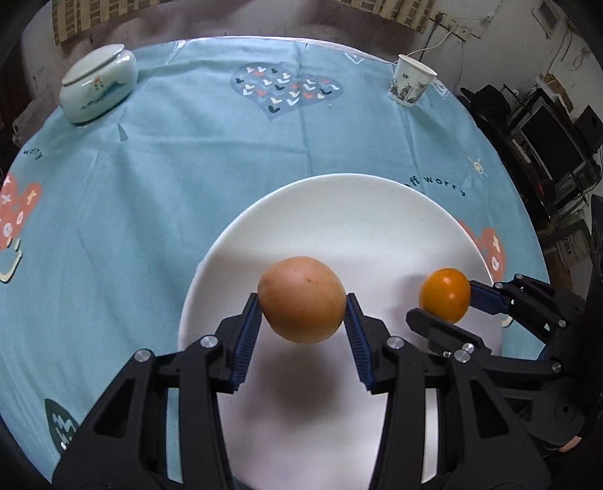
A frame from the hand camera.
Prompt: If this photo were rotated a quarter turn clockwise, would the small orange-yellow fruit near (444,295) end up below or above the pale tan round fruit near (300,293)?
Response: below

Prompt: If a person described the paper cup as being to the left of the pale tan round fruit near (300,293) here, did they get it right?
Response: no

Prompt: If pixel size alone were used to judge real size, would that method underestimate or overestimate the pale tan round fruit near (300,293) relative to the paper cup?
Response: overestimate

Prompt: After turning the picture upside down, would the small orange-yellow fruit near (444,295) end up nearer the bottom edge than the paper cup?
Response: no

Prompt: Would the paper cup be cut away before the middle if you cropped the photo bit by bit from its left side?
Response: no

